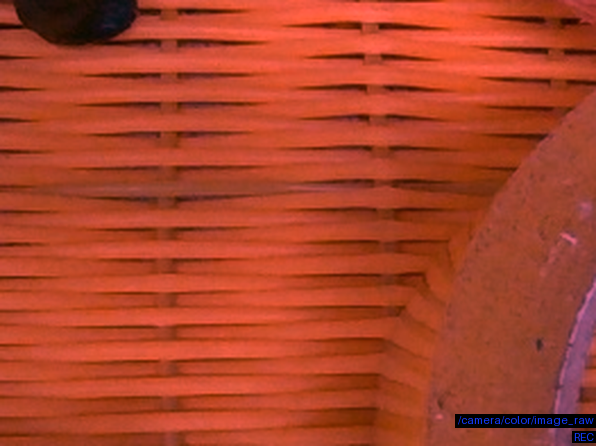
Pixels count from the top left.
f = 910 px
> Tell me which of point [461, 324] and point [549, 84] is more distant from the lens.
point [549, 84]
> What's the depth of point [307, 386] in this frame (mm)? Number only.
150
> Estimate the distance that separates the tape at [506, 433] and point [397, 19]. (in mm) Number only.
91
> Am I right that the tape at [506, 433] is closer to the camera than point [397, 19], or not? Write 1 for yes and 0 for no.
1
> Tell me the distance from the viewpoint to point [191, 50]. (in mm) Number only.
165
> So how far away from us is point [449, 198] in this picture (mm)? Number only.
158
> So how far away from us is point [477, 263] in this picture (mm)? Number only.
102
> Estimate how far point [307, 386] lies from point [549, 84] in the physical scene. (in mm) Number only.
71
